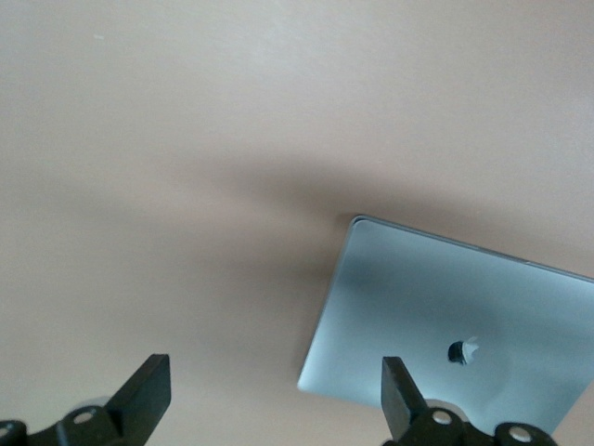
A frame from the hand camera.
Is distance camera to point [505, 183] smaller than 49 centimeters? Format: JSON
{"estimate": true}
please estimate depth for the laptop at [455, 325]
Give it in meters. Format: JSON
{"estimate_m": 0.371}
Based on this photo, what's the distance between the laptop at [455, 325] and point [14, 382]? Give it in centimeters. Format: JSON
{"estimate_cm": 49.5}
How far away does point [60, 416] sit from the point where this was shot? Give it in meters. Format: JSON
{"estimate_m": 0.424}
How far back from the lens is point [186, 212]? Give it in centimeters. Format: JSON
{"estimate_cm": 34.3}
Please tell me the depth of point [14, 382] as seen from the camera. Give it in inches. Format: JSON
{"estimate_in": 16.1}
